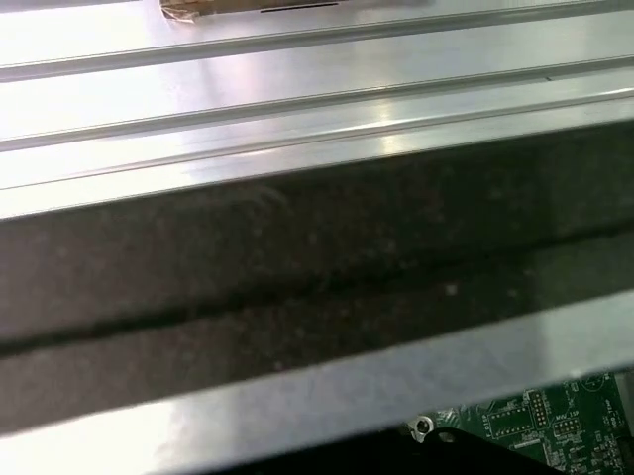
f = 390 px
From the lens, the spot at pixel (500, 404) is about 17.5 centimetres away.
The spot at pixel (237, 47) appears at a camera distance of 21.4 centimetres.
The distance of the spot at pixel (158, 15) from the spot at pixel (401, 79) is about 13.9 centimetres.
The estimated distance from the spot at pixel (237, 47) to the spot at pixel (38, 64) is 10.4 centimetres.
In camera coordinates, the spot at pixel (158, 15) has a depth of 21.2 centimetres.
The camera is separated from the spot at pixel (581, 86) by 23.1 centimetres.
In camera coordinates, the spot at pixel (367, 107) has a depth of 21.8 centimetres.
